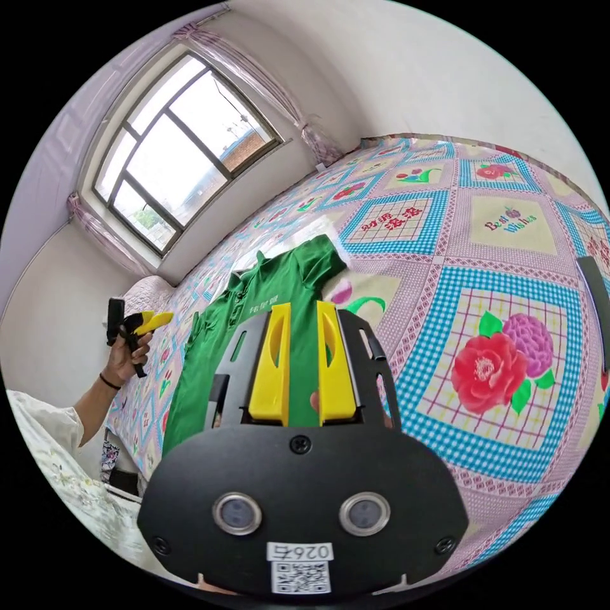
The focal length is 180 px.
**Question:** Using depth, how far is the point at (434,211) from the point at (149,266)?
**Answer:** Around 317.4 cm, point to point.

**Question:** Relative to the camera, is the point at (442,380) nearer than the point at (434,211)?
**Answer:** Yes

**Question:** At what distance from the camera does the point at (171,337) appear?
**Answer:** That's 93.4 cm.

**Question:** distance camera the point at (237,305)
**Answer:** Its depth is about 53.6 cm.

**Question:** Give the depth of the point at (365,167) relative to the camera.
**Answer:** The point at (365,167) sits about 73.6 cm away.

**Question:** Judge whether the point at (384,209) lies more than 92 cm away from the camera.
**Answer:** No

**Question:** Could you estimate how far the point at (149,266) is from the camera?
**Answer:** About 203.7 cm from the camera.

